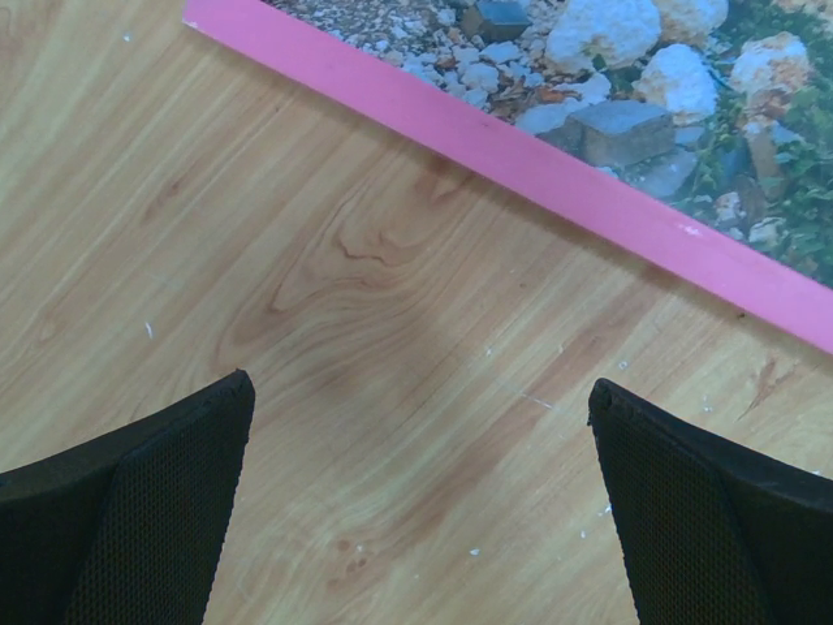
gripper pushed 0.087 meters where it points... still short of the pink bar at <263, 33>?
yep
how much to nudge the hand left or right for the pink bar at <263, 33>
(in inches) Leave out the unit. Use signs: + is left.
2.6
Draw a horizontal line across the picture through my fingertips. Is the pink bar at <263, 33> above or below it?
above
